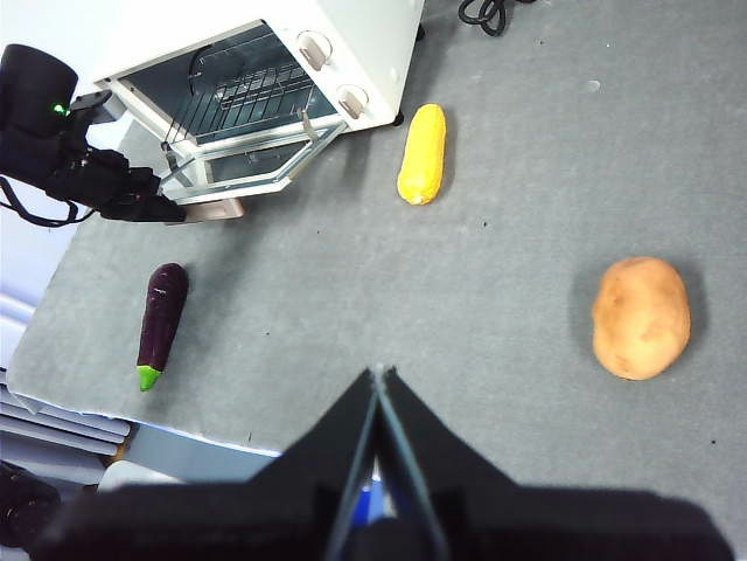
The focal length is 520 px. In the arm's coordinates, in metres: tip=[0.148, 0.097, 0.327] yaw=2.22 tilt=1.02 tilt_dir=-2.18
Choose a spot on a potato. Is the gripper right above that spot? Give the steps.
Potato: at (641, 317)
Where the gripper would land: (581, 535)
Error right in the picture: about 0.074 m
Error up in the picture: about 0.126 m
Picture right, in the arm's axes = (cos(yaw), sin(yaw)) = (cos(2.22), sin(2.22)) = (-0.605, 0.797)
Picture up, in the arm's axes = (-sin(yaw), cos(yaw)) = (-0.797, -0.605)
Move = error right * picture right + error up * picture up = 0.074 * (-0.605, 0.797) + 0.126 * (-0.797, -0.605) = (-0.145, -0.017) m
New position = tip + move = (0.148, 0.097) + (-0.145, -0.017) = (0.003, 0.080) m
Length of the move = sqrt((-0.145)^2 + (-0.017)^2) = 0.146 m
Lined up (within 0.02 m)? 0.146 >= 0.02, so no
